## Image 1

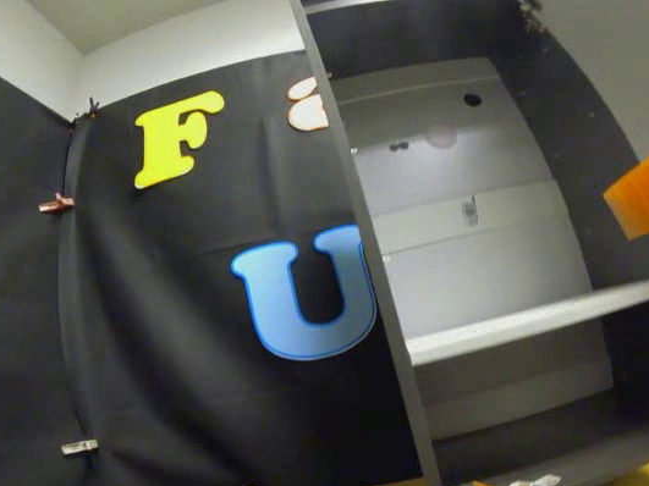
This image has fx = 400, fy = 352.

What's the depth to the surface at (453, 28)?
631 millimetres

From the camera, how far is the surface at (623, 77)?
336 millimetres

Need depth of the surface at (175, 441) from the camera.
775 millimetres

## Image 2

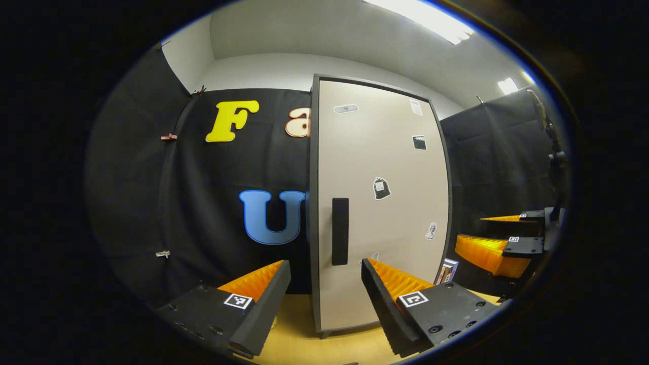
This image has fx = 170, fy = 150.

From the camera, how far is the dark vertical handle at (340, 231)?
282 millimetres

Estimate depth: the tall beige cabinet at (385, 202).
326 millimetres

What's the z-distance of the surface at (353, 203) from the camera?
320 millimetres

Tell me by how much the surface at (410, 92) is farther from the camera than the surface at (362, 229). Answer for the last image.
64 millimetres

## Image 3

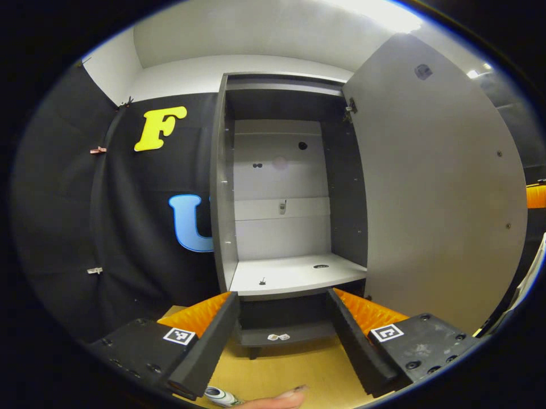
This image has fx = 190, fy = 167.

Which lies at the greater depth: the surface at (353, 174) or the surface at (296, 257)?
the surface at (296, 257)

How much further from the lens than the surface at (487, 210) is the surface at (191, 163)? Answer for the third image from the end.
342 millimetres

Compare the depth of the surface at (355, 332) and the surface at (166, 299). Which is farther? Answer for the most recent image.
the surface at (166, 299)

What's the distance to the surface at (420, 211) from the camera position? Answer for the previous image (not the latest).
333 millimetres

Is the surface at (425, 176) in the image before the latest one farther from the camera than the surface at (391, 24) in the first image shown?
no

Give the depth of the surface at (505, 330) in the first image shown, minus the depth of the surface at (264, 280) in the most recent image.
-87 millimetres

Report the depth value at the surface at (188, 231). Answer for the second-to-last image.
615 millimetres

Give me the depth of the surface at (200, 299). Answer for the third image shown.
768 millimetres

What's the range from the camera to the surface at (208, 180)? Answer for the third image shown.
831 millimetres

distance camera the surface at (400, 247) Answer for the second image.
320 millimetres

